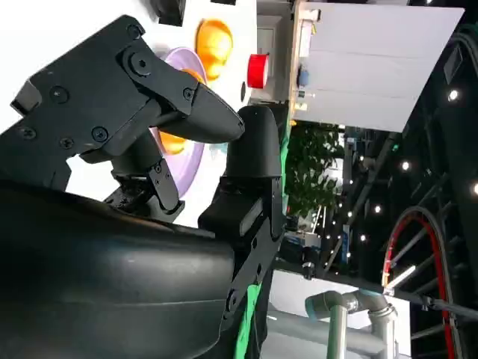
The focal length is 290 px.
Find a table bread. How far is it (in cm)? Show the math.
Position in the image: (213, 38)
Edges: (214, 19), (214, 80)
Span in the image = 80 − 19 = 61 px
Actual span ≈ 9.0 cm
Distance = focal length × actual span / span in the image = 290 × 9.0 / 61 = 42.8 cm
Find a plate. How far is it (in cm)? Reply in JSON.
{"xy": [187, 168], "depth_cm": 44.9}
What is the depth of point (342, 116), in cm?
259.3
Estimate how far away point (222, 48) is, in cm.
45.3
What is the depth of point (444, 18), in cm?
186.9
